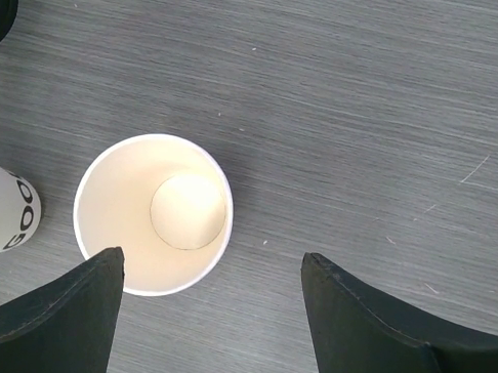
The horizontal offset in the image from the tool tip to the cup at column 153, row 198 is 4.9 cm to the left.
